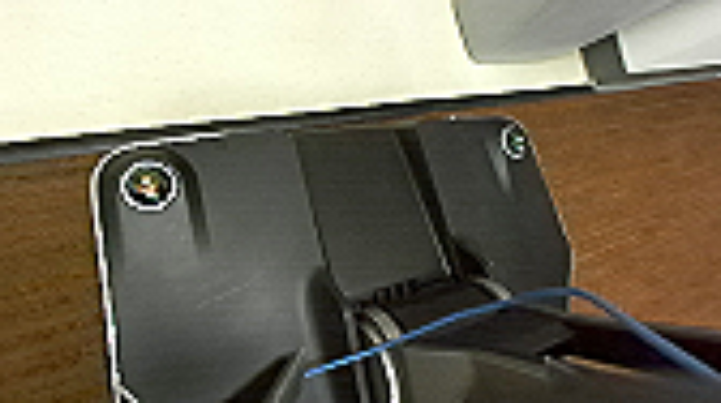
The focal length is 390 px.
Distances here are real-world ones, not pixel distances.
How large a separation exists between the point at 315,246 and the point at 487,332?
0.21m

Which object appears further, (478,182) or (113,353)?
(478,182)

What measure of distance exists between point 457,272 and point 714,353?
31.1 centimetres

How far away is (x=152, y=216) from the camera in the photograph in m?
0.41

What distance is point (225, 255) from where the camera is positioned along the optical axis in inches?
17.05

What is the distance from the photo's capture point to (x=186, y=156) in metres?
0.45

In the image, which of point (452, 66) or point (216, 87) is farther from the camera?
point (452, 66)

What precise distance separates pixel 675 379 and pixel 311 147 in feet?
1.48

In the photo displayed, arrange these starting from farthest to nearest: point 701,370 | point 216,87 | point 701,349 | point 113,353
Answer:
point 216,87
point 113,353
point 701,349
point 701,370

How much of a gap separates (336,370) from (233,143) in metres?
0.29

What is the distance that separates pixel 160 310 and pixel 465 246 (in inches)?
15.27

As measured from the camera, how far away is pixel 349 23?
88.8 centimetres

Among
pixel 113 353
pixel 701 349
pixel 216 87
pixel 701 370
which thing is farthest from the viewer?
pixel 216 87

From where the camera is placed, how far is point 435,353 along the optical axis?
337 millimetres

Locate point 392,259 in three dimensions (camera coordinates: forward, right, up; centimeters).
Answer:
(53.0, 4.4, -7.9)

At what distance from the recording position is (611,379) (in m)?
0.22

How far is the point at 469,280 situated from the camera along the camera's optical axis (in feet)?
1.58

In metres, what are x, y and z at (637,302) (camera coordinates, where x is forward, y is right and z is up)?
(1.067, 0.761, -0.278)

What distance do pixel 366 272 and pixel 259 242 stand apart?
0.15m

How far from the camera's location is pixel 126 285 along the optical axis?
39.4cm

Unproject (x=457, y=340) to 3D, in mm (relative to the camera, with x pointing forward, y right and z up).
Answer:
(357, 89, -129)

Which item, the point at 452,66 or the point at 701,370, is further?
the point at 452,66

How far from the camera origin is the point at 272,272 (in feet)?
1.46
